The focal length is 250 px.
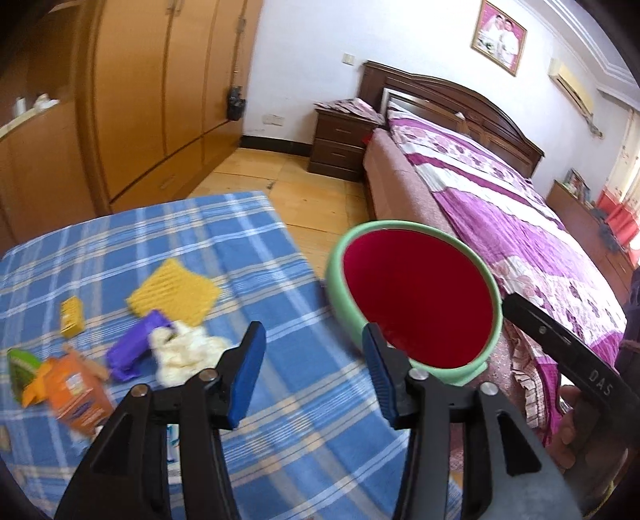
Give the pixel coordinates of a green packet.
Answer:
(20, 368)

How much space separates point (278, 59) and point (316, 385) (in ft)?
7.11

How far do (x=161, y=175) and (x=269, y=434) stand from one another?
1158mm

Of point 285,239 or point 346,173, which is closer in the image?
point 285,239

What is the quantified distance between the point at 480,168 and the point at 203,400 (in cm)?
191.7

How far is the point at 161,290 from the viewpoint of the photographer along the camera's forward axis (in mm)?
213

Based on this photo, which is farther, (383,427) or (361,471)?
(383,427)

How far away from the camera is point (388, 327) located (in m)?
0.49

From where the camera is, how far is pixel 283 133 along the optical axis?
1919mm

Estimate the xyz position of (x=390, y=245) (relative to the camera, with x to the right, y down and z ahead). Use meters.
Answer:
(0.115, -0.030, 0.372)

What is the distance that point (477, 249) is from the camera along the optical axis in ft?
1.84

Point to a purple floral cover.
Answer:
[500,208]

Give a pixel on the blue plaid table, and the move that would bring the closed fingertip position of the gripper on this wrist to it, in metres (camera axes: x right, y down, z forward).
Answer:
(200, 240), offset (-0.150, -0.066, 0.163)

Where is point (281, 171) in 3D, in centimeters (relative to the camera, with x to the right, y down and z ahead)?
(-27.0, -69.5, 174.4)

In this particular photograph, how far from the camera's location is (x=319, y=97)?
167.8 cm

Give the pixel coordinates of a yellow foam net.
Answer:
(174, 290)

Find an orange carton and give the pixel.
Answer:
(76, 388)

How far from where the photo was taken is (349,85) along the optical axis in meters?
1.59

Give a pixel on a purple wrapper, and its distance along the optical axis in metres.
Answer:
(136, 348), 0.155 metres

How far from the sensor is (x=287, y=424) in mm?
166

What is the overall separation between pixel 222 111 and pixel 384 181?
1.16 meters

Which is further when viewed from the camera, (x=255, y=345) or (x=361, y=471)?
(x=361, y=471)

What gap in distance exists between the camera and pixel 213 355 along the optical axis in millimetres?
162
